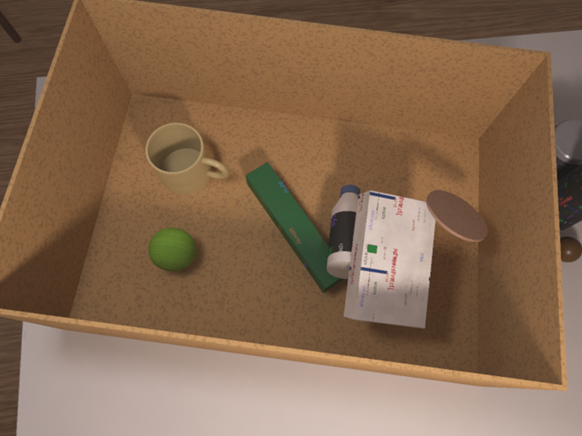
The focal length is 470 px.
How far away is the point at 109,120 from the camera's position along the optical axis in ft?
2.410

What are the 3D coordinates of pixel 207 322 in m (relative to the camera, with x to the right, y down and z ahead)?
(-0.121, 0.152, 0.687)

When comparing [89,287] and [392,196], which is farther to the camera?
[89,287]

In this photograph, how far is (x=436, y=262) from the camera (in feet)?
2.358

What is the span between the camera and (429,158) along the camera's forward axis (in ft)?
2.542

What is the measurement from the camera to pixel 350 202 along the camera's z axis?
0.676 m

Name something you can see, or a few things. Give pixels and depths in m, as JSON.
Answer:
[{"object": "mug", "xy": [180, 155], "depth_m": 0.767}, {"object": "box", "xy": [292, 224], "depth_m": 0.694}, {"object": "coaster", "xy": [456, 216], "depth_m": 0.613}, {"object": "bottle", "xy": [342, 232], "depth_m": 0.649}]

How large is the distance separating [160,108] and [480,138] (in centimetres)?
53.8

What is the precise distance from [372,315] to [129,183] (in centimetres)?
43.3

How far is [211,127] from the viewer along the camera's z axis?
788 mm

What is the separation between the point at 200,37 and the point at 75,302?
0.418 meters

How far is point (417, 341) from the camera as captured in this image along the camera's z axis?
0.681m

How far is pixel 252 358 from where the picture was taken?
2.213 ft

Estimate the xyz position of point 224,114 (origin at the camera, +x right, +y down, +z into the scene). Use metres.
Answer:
(-0.111, -0.174, 0.797)

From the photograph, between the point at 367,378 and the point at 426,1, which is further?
the point at 426,1

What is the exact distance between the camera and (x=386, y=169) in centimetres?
76.8

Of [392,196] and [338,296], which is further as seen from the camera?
[338,296]

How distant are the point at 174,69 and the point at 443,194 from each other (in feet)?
1.435
